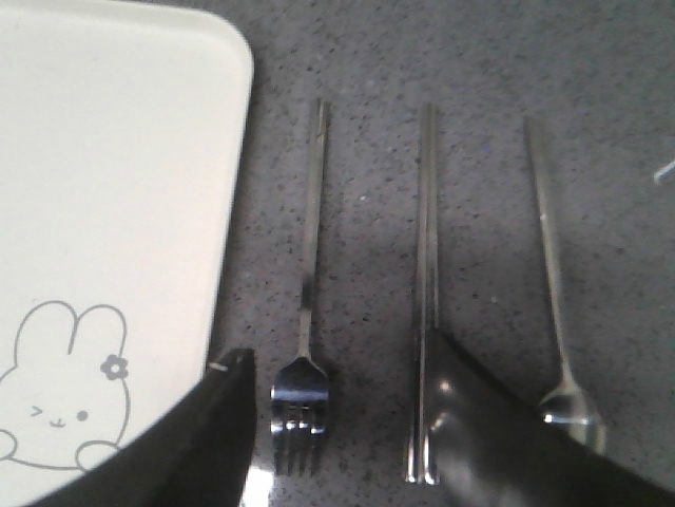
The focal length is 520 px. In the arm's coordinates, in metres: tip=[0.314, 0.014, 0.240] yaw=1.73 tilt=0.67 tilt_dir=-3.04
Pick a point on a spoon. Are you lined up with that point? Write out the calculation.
Spoon: at (567, 407)
Going straight down, the gripper lands at: (336, 396)
Error right in the image ≈ 0.107 m
Error up in the image ≈ -0.006 m
Image right, in the arm's axes = (cos(yaw), sin(yaw)) = (cos(1.73), sin(1.73)) = (-0.159, 0.987)
Image up, in the arm's axes = (-sin(yaw), cos(yaw)) = (-0.987, -0.159)
Move = error right × image right + error up × image up = 0.107 × (-0.159, 0.987) + (-0.006) × (-0.987, -0.159) = (-0.011, 0.107) m
Target = tip + move = (0.314, 0.014) + (-0.011, 0.107) = (0.303, 0.121) m
Length of the move = √((-0.011)² + 0.107²) = 0.108 m
Lined up (within 0.02 m)? 0.108 ≥ 0.02, so no
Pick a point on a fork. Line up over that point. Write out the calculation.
Fork: at (301, 382)
Going straight down, the gripper lands at: (336, 396)
Error right in the image ≈ -0.015 m
Error up in the image ≈ 0.005 m
Image right, in the arm's axes = (cos(yaw), sin(yaw)) = (cos(1.73), sin(1.73)) = (-0.159, 0.987)
Image up, in the arm's axes = (-sin(yaw), cos(yaw)) = (-0.987, -0.159)
Move = error right × image right + error up × image up = -0.015 × (-0.159, 0.987) + 0.005 × (-0.987, -0.159) = (-0.003, -0.016) m
Target = tip + move = (0.314, 0.014) + (-0.003, -0.016) = (0.311, -0.002) m
Length of the move = √((-0.003)² + (-0.016)²) = 0.016 m
Lined up before the move (within 0.02 m)? 0.016 < 0.02, so yes
